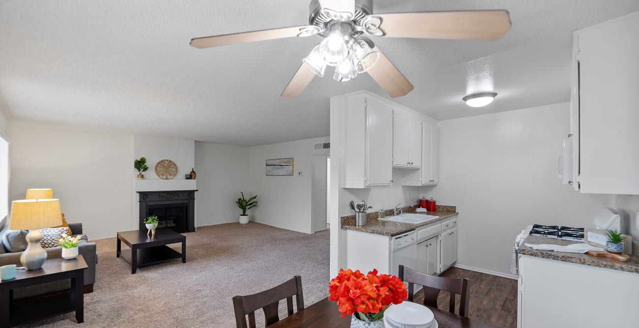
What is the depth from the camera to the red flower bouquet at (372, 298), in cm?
99.4
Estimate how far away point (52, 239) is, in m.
3.699
